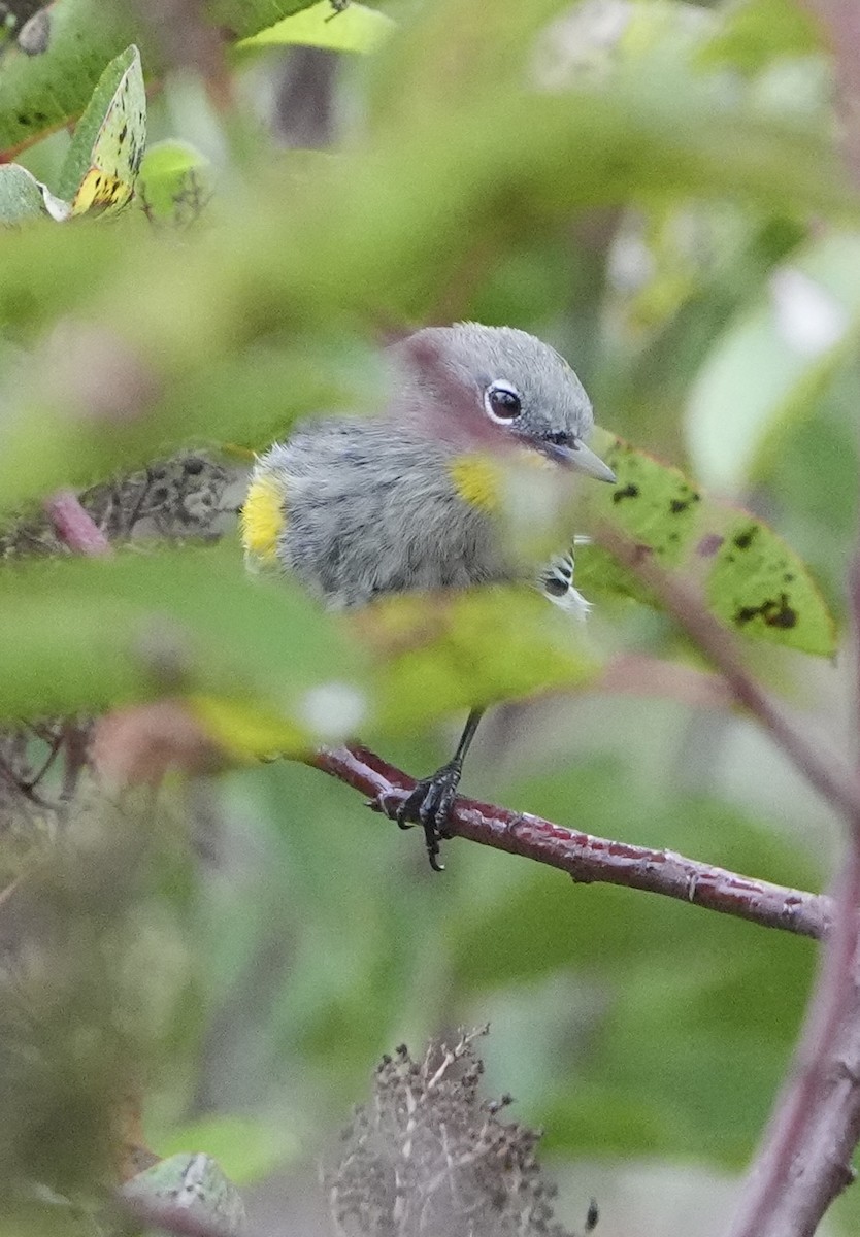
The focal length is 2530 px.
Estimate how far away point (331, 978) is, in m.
0.520
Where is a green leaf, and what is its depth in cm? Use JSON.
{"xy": [705, 553], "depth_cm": 37.0}
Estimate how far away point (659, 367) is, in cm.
55.5
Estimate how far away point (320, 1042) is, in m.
0.506
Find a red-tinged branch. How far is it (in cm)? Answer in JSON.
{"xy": [592, 851], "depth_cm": 38.0}
